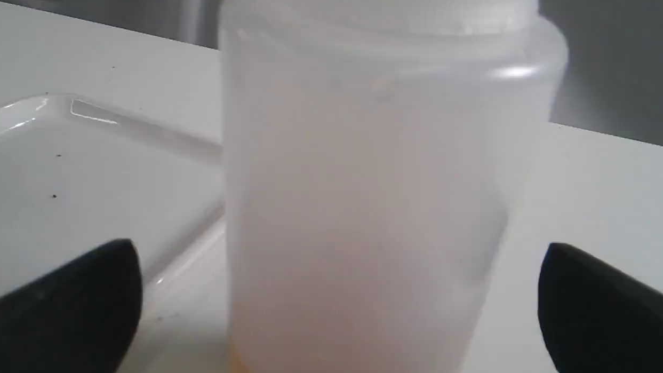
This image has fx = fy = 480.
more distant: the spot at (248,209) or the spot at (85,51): The spot at (85,51).
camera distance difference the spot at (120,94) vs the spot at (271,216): 102 millimeters.
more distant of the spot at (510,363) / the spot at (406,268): The spot at (406,268).
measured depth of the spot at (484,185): 340 millimeters.
